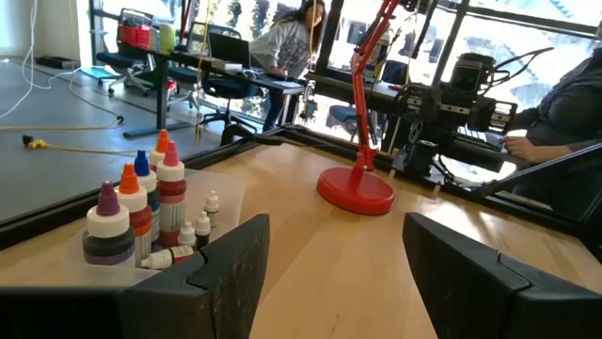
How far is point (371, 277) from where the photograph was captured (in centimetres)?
38.1

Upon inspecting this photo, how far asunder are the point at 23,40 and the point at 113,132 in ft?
7.18

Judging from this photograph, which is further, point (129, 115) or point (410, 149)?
point (129, 115)

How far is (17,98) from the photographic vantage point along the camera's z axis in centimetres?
293.7

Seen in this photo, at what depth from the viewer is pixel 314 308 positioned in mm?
315

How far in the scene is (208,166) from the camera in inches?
22.30

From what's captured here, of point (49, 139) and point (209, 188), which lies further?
point (49, 139)

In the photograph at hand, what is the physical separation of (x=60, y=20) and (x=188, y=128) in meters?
2.25

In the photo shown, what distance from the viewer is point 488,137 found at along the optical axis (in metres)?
1.04

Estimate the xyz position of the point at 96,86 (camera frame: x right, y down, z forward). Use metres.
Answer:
(-2.701, -1.126, 3.931)

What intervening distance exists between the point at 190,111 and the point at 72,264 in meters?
3.84

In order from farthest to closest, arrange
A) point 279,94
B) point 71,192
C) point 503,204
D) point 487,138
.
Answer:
point 279,94 > point 71,192 > point 487,138 > point 503,204

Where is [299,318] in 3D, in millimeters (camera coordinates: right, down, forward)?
(-4, 144, 299)

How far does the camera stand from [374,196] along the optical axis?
547 mm

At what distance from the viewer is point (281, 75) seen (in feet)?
7.66

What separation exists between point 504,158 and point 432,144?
0.40 m

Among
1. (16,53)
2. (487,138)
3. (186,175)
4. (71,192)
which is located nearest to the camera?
(186,175)

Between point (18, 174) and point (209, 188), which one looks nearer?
point (209, 188)

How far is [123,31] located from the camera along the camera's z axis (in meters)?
2.47

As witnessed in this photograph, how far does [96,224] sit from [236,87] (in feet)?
8.14

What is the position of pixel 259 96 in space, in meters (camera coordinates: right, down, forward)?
(-0.412, -0.705, 2.826)

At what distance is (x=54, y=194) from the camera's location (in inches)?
69.36

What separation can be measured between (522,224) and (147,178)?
71.5cm
